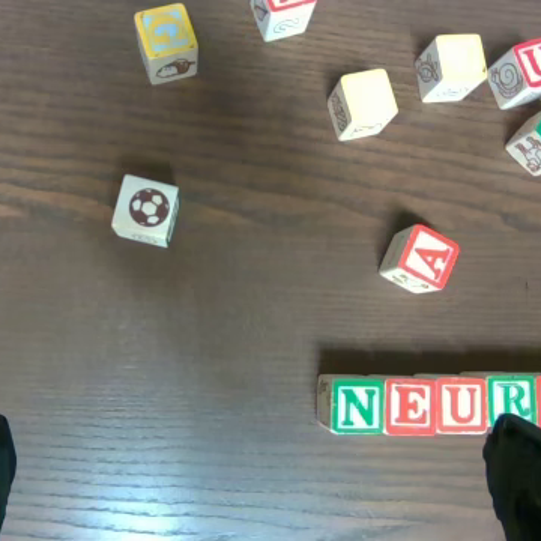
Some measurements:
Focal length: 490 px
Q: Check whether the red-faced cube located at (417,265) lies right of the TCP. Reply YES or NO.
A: YES
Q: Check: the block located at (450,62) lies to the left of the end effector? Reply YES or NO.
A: NO
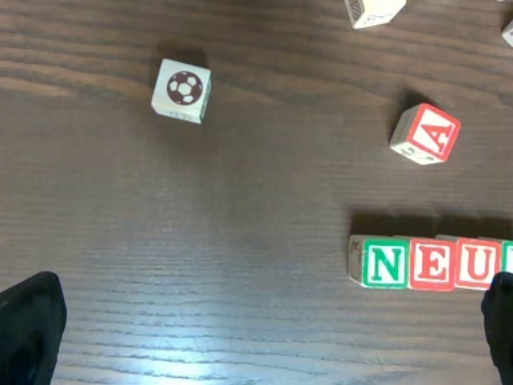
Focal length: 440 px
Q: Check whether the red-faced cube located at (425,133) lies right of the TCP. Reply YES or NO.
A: YES
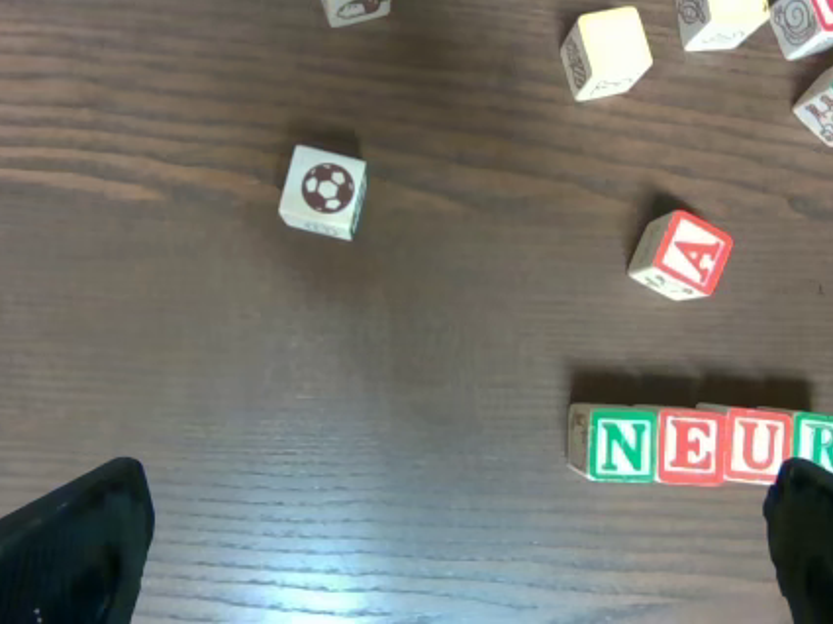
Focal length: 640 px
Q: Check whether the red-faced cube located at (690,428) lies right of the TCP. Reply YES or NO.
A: YES
